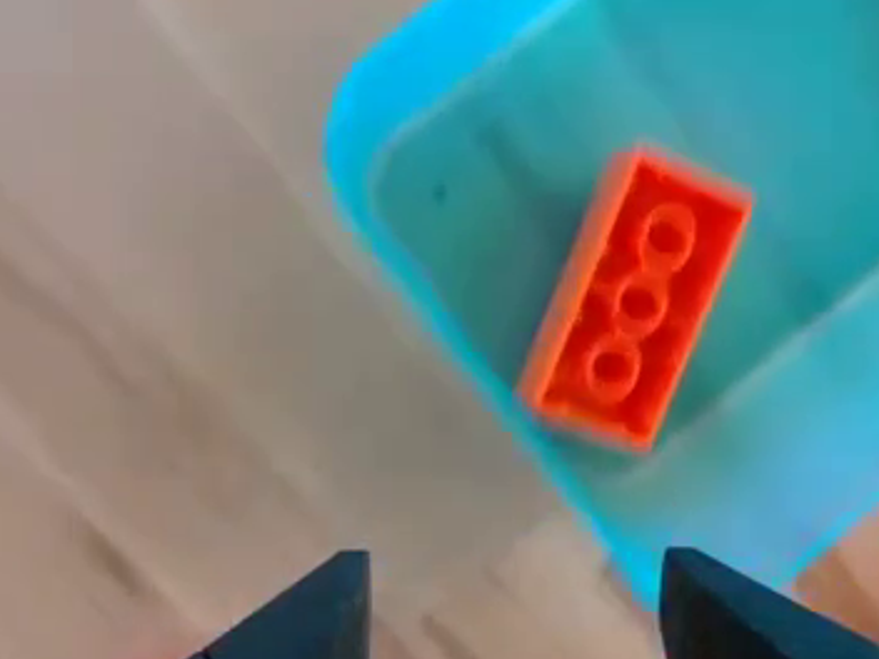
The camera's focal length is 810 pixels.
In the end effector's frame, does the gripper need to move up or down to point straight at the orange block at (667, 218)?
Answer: up
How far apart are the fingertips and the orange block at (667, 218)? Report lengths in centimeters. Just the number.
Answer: 11.3
